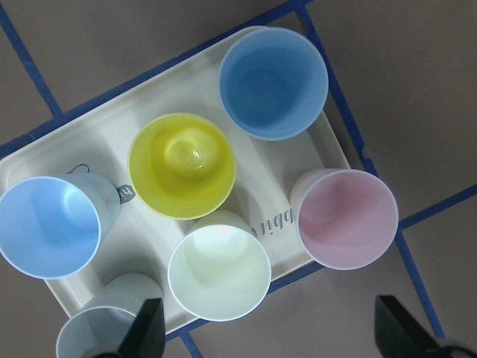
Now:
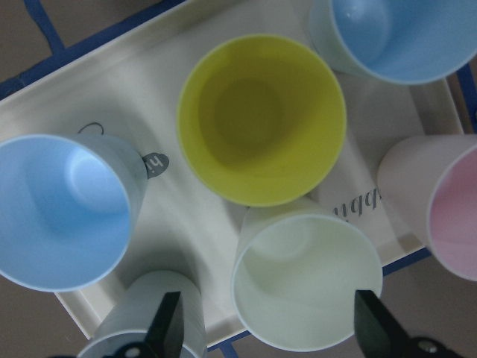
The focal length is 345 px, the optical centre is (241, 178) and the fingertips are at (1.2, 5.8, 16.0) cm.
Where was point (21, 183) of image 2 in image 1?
[29, 209]
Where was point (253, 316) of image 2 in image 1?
[188, 298]
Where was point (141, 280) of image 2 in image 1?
[116, 280]
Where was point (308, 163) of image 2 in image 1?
[221, 191]
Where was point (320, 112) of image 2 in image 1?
[226, 157]
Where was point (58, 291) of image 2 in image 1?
[47, 278]
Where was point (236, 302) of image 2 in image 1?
[172, 286]
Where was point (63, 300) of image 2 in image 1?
[51, 286]
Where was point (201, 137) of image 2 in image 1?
[153, 174]
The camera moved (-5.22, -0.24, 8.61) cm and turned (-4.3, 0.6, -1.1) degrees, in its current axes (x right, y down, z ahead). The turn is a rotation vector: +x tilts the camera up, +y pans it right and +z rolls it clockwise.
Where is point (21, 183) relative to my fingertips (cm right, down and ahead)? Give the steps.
Match in image 1: (29, 209)
Lens distortion: small
With the camera's turn undone = (29, 209) rotated by (4.3, -0.6, 1.1) degrees = (24, 179)
Disparity in y = 179 − 183 = -4 px, too small to triangulate
Depth ≈ 17.5 cm
Right of the camera = (x − centre x) × depth / focal length = (21 − 241) × 17.5 / 345 = -11.2 cm
Down from the camera = (y − centre y) × depth / focal length = (183 − 178) × 17.5 / 345 = 0.3 cm
From the fingertips = (right, down, depth) − fingertips = (-11.2, 0.3, 17.5) − (1.2, 5.8, 16.0) = (-12.4, -5.5, 1.5) cm
Would the fingertips close on that exact spot? no
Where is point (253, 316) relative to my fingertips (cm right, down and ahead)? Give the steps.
Match in image 1: (188, 298)
Lens distortion: small
With the camera's turn undone = (188, 298) rotated by (4.3, -0.6, 1.1) degrees = (184, 269)
Disparity in x = 184 − 253 = -69 px
Pixels from centre = 184 − 241 = -57 px
Depth = (focal length × move right − pixels from centre × move ahead) / disparity = (345 × (-5.22) − (-57) × 8.61) / (-69) = (-1800.9 − (-490.77)) / (-69) = -1310.13 / (-69) = 19.0 cm
Right of the camera = (x − centre x) × depth / focal length = (253 − 241) × 19.0 / 345 = 0.7 cm
Down from the camera = (y − centre y) × depth / focal length = (316 − 178) × 19.0 / 345 = 7.6 cm
From the fingertips = (right, down, depth) − fingertips = (0.7, 7.6, 19.0) − (1.2, 5.8, 16.0) = (-0.5, 1.8, 3.0) cm
Would the fingertips close on that exact spot? no
